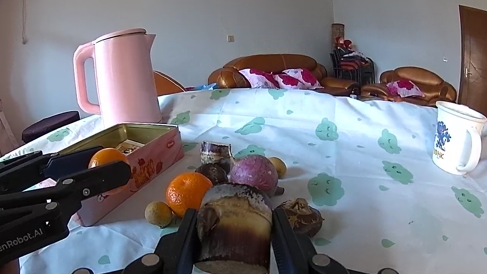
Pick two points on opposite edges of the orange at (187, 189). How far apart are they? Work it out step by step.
Actual size ≈ 4.4 cm
Endpoints: (174, 212), (197, 173)
Apparent size = √((197 − 174)² + (212 − 173)²) = 45 px
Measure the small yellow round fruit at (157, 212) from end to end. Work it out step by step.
Actual size ≈ 2.8 cm
Endpoints: (145, 207), (172, 219)
Apparent size = √((172 − 145)² + (219 − 207)²) = 30 px
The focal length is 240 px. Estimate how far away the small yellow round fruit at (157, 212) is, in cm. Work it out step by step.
Distance from the camera = focal length × actual size ÷ apparent size = 240 × 2.8 ÷ 30 = 22.4 cm
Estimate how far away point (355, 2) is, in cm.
334.2
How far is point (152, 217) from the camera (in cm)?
20.7
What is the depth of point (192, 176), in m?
0.22
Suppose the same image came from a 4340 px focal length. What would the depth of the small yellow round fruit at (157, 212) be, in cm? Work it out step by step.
Distance from the camera = focal length × actual size ÷ apparent size = 4340 × 2.8 ÷ 30 = 405.1 cm
